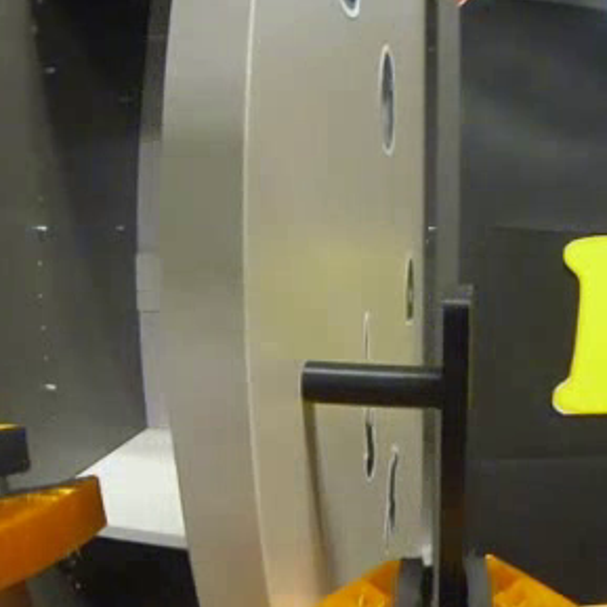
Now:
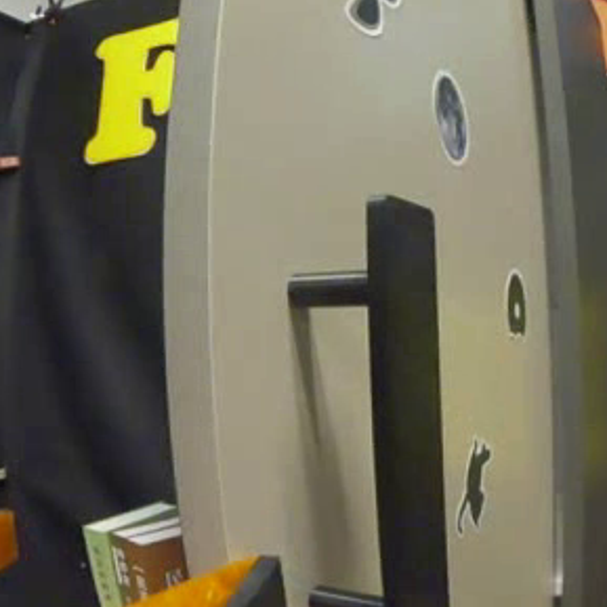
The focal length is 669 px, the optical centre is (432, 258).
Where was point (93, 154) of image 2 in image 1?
out of view
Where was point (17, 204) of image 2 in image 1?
out of view
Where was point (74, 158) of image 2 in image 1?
out of view
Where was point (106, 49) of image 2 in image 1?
out of view
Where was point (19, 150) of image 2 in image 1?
out of view
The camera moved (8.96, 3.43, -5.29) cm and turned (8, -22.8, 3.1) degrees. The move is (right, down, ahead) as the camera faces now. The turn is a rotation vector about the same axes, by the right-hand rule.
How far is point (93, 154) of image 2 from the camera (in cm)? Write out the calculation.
Match in image 1: out of view, so can't triangulate
Estimated depth ≈ 123.0 cm
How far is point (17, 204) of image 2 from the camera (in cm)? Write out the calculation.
Match in image 1: out of view, so can't triangulate
Estimated depth ≈ 123.5 cm
